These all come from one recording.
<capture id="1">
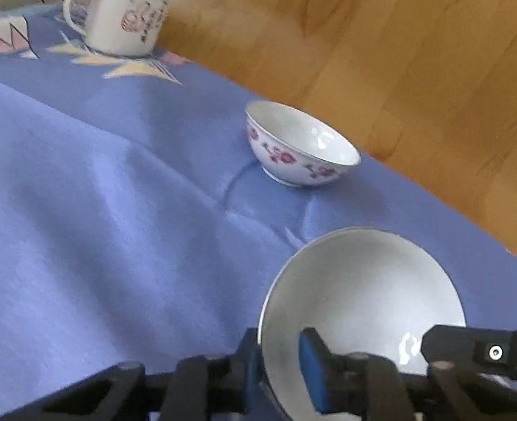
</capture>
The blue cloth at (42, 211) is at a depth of 0.170 m.
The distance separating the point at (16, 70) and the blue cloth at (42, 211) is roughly 0.170 m.
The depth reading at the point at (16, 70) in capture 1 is 0.257 m.
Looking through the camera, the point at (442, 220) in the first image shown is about 0.368 m away.
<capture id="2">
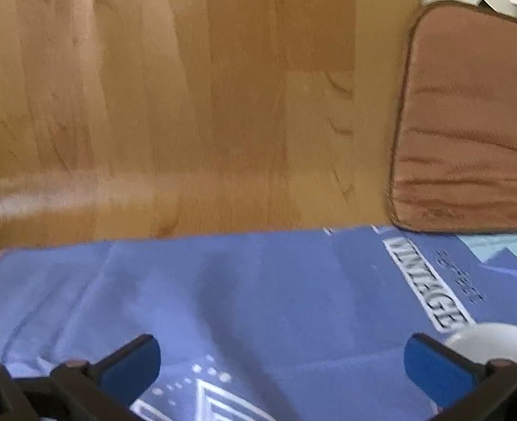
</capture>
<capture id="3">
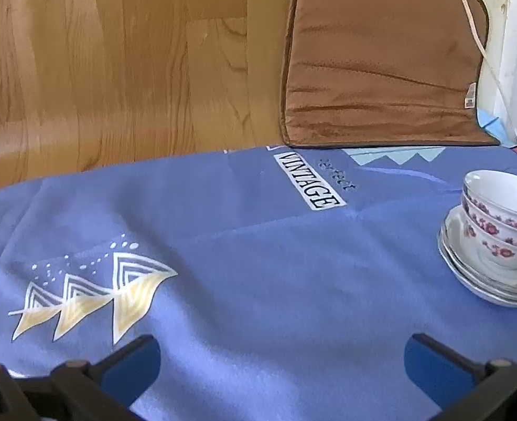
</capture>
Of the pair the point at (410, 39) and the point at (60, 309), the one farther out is the point at (410, 39).
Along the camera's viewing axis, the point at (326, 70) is 0.568 m out.
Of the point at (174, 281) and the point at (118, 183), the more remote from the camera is the point at (118, 183).
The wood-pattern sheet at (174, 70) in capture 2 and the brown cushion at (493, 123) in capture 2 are 0.428 m apart.
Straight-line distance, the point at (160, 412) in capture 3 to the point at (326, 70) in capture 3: 0.523 m.
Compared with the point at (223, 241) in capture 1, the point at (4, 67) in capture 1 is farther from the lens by 0.043 m.
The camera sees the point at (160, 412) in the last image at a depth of 0.188 m.
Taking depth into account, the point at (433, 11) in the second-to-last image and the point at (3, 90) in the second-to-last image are 0.584 m apart.
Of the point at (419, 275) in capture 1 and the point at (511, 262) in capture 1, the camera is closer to the point at (419, 275) in capture 1.
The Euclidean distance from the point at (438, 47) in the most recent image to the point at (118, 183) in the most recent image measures 0.542 m.
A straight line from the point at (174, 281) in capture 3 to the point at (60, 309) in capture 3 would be 0.093 m long.
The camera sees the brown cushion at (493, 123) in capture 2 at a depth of 0.460 m.
